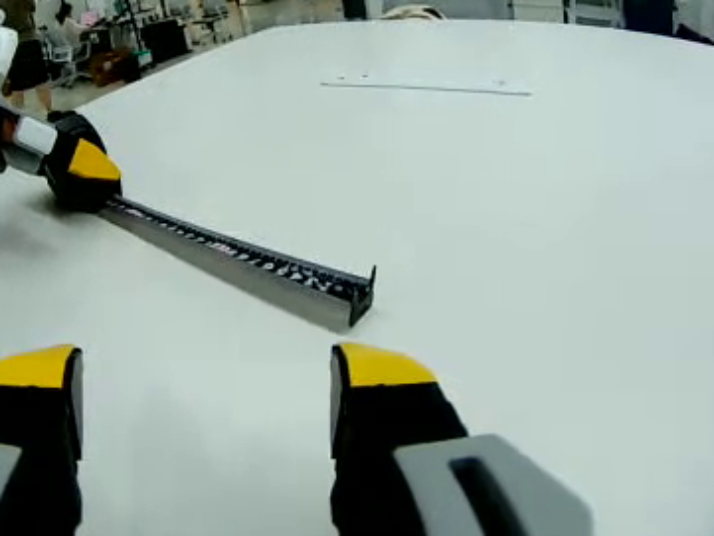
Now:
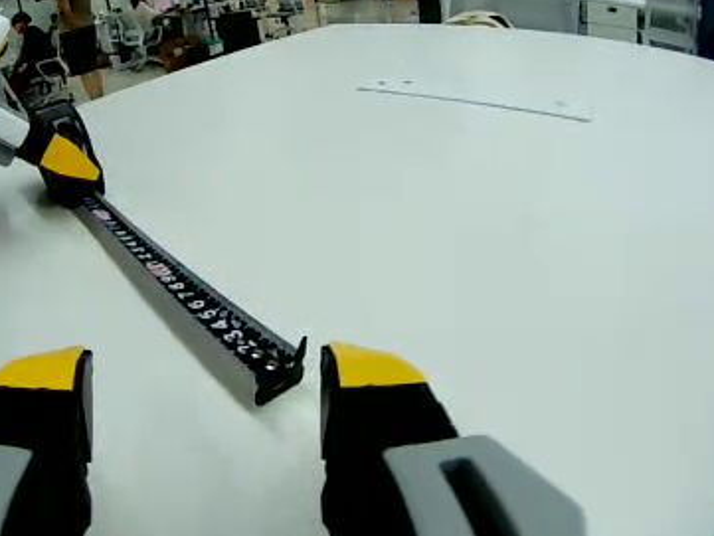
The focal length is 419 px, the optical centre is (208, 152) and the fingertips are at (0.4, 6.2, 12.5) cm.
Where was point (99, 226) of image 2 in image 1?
[136, 223]
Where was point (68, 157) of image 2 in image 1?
[94, 160]
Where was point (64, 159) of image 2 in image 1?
[90, 162]
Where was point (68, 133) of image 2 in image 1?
[90, 138]
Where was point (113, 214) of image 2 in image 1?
[144, 211]
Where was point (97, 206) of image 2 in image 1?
[124, 207]
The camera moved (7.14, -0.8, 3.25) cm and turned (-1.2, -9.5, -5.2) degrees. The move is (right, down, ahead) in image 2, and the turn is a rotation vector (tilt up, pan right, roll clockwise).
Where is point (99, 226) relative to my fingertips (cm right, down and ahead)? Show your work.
Match in image 1: (136, 223)
Lens distortion: small
With the camera's turn undone = (136, 223) rotated by (1.2, 9.5, 5.2) degrees = (201, 209)
Parallax in x = 201 - 99 = 102 px
Pixels from centre = 201 - 208 = -7 px
Depth = (focal length × move right - pixels from centre × move ahead) / parallax = (419 × 7.14 - (-7) × 3.25) / 102 = (2991.66 - (-22.75)) / 102 = 3014.41 / 102 = 29.6 cm
Right of the camera ≈ -7.9 cm
Down from the camera ≈ 5.4 cm
From the fingertips = (right, down, depth) - fingertips = (-7.9, 5.4, 29.6) - (0.4, 6.2, 12.5) = (-8.3, -0.8, 17.1) cm
Would the fingertips close on that exact spot? no
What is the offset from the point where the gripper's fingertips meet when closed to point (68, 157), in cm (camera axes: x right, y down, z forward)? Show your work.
Match in image 1: (94, 160)
Lens distortion: small
With the camera's turn undone = (94, 160) rotated by (1.2, 9.5, 5.2) degrees = (166, 144)
Parallax in x = 166 - 68 = 98 px
Pixels from centre = 166 - 208 = -42 px
Depth = (focal length × move right - pixels from centre × move ahead) / parallax = (419 × 7.14 - (-42) × 3.25) / 98 = (2991.66 - (-136.5)) / 98 = 3128.16 / 98 = 31.9 cm
Right of the camera ≈ -11.1 cm
Down from the camera ≈ 0.4 cm
From the fingertips = (right, down, depth) - fingertips = (-11.1, 0.4, 31.9) - (0.4, 6.2, 12.5) = (-11.5, -5.8, 19.4) cm
Would the fingertips close on that exact spot? no
